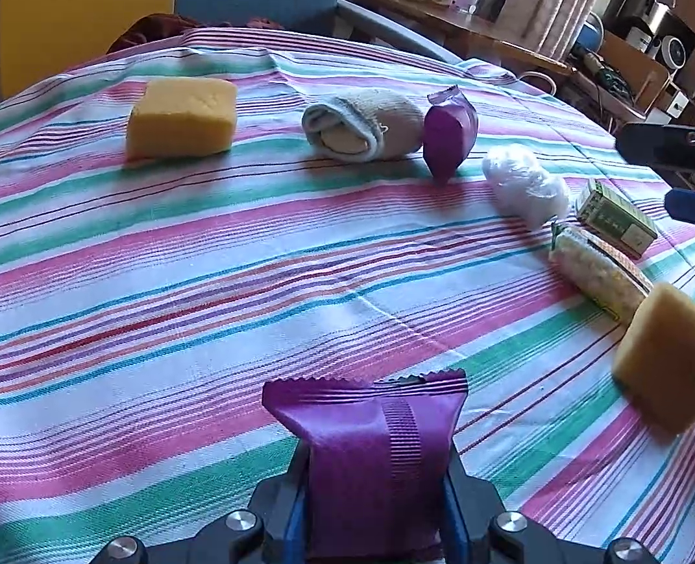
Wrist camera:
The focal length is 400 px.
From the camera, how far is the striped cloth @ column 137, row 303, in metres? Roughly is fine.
0.14 metres.
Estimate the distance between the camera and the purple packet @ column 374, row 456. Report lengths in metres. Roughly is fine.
0.09 metres.
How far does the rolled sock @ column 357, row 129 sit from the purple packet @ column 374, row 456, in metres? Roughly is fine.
0.18 metres.
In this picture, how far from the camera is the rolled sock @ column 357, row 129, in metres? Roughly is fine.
0.22 metres.
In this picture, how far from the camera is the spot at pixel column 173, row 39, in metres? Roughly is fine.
0.33 metres.
